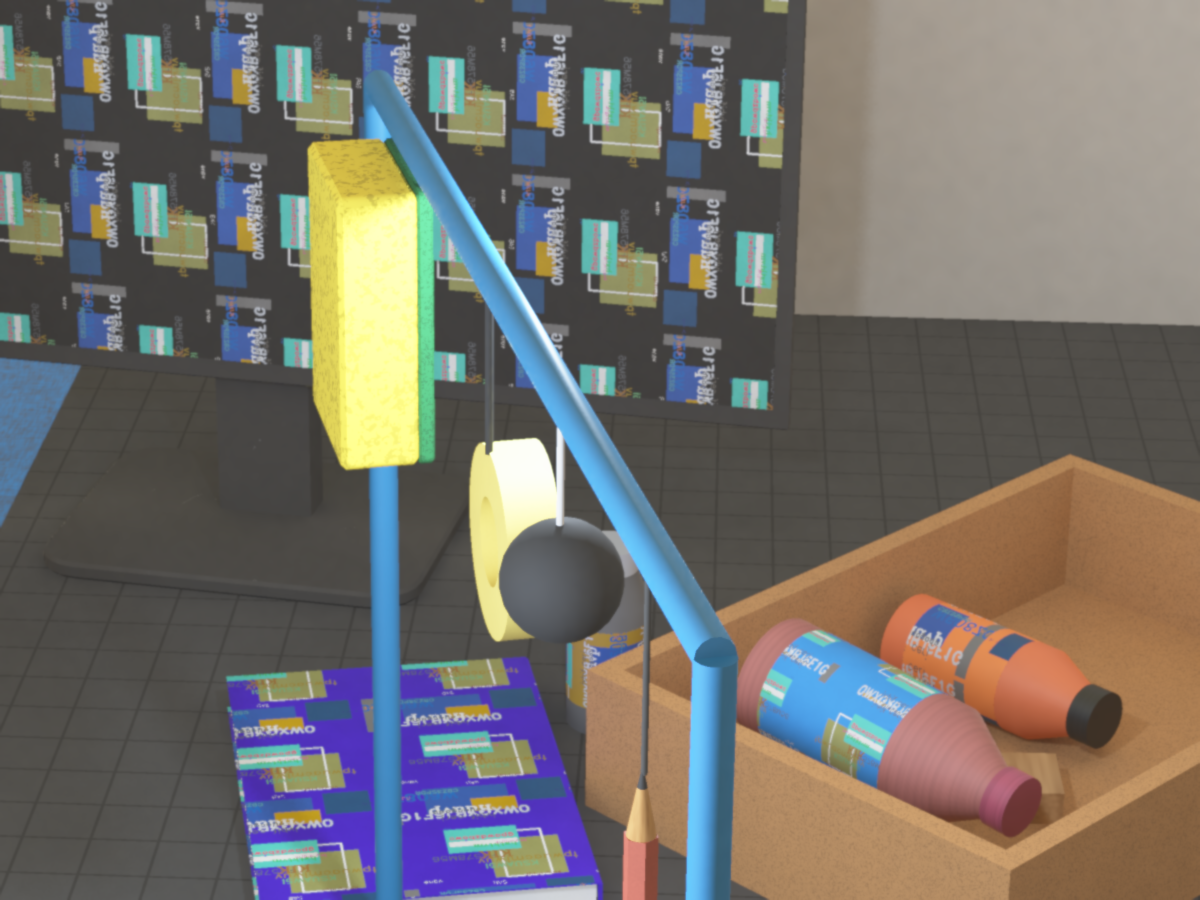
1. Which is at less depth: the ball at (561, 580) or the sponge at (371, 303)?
The ball
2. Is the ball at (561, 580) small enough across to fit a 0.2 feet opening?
Yes
